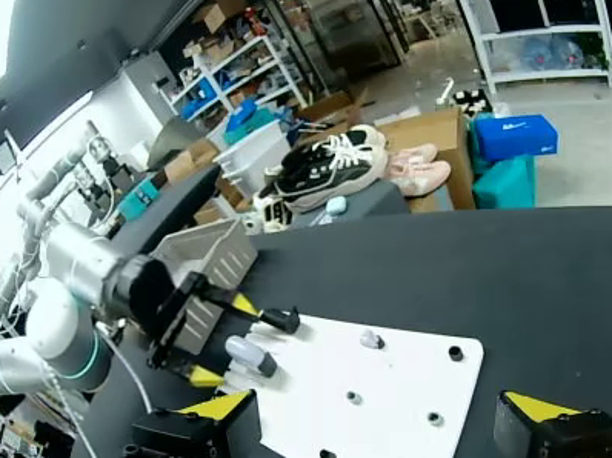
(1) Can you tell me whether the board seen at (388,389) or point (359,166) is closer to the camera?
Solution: Should be the board seen at (388,389).
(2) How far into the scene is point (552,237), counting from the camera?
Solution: That's 0.276m.
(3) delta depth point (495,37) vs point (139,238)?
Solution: I'd say 0.630m.
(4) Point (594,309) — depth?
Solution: About 0.193m from the camera.
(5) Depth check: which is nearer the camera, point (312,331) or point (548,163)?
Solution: Point (312,331) is the nearer one.
